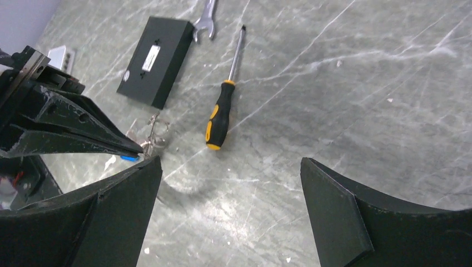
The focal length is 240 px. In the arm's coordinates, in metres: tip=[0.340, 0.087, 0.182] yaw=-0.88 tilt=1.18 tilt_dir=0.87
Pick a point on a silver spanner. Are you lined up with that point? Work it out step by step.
Silver spanner: pixel (203, 23)
Going straight down, the gripper lands at: (292, 181)
Offset right in the picture: about -0.133 m
Offset up in the picture: about 0.269 m
Picture right, in the arm's axes = (cos(yaw), sin(yaw)) = (cos(-0.88), sin(-0.88)) = (0.637, -0.771)
Picture up, in the arm's axes = (-sin(yaw), cos(yaw)) = (0.771, 0.637)
Move = offset right * picture right + offset up * picture up = -0.133 * (0.637, -0.771) + 0.269 * (0.771, 0.637) = (0.123, 0.274) m
Goal = tip + move = (0.340, 0.087) + (0.123, 0.274) = (0.463, 0.361) m
Length of the move = sqrt(0.123^2 + 0.274^2) = 0.300 m
Lined up (within 0.02 m)? 0.300 >= 0.02, so no
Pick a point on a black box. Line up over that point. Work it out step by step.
Black box: pixel (164, 43)
Going straight down, the gripper lands at: (292, 181)
Offset right in the picture: about -0.201 m
Offset up in the picture: about 0.239 m
Picture right, in the arm's axes = (cos(yaw), sin(yaw)) = (cos(-0.88), sin(-0.88)) = (0.637, -0.771)
Picture up, in the arm's axes = (-sin(yaw), cos(yaw)) = (0.771, 0.637)
Move = offset right * picture right + offset up * picture up = -0.201 * (0.637, -0.771) + 0.239 * (0.771, 0.637) = (0.056, 0.307) m
Goal = tip + move = (0.340, 0.087) + (0.056, 0.307) = (0.396, 0.394) m
Length of the move = sqrt(0.056^2 + 0.307^2) = 0.312 m
Lined up before moving (within 0.02 m)? 0.312 >= 0.02, so no
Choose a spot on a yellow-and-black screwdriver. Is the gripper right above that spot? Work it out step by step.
Yellow-and-black screwdriver: pixel (219, 123)
Going straight down, the gripper lands at: (292, 181)
Offset right in the picture: about -0.089 m
Offset up in the picture: about 0.077 m
Picture right, in the arm's axes = (cos(yaw), sin(yaw)) = (cos(-0.88), sin(-0.88)) = (0.637, -0.771)
Picture up, in the arm's axes = (-sin(yaw), cos(yaw)) = (0.771, 0.637)
Move = offset right * picture right + offset up * picture up = -0.089 * (0.637, -0.771) + 0.077 * (0.771, 0.637) = (0.003, 0.118) m
Goal = tip + move = (0.340, 0.087) + (0.003, 0.118) = (0.343, 0.205) m
Length of the move = sqrt(0.003^2 + 0.118^2) = 0.118 m
Lined up (within 0.02 m)? 0.118 >= 0.02, so no
